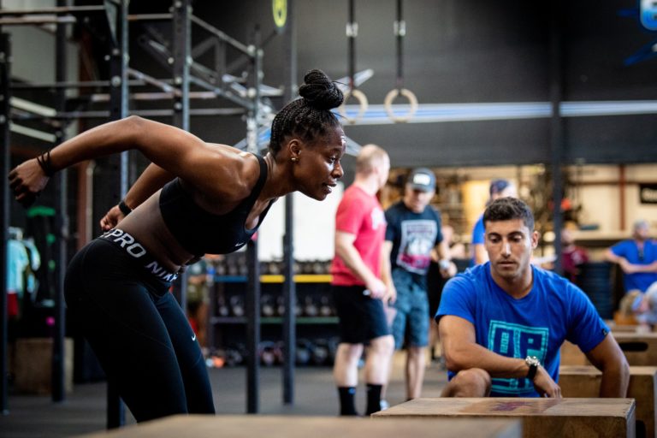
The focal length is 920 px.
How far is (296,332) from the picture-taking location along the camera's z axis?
1109 cm

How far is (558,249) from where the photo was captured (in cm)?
1057

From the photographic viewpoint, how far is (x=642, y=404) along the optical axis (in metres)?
3.20

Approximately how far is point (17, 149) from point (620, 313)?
710cm

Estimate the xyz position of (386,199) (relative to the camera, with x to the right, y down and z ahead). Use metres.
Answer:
(0.90, -0.30, 14.45)

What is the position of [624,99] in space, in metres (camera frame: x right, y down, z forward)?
(3.43, -1.38, 10.68)

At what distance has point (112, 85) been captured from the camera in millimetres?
4324

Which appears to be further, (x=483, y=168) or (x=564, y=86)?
(x=483, y=168)

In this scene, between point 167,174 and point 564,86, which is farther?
point 564,86

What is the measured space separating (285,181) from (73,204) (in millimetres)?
9170

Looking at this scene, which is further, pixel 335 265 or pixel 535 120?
pixel 535 120

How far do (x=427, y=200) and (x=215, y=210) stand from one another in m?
3.58

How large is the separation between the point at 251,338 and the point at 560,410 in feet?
12.7

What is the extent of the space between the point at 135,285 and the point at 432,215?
12.1ft

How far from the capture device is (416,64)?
11.2 m

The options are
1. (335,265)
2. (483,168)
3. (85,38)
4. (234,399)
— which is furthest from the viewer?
(483,168)

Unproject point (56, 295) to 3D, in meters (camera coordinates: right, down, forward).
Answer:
(-1.88, 0.53, 6.38)

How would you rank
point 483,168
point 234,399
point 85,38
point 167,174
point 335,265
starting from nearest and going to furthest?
point 167,174
point 335,265
point 234,399
point 85,38
point 483,168

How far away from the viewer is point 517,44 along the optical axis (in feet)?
35.8

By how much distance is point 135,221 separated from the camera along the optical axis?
94.9 inches

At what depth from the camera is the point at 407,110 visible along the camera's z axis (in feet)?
36.1

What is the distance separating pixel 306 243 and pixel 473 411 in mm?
9858

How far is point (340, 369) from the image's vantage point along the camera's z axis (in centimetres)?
519
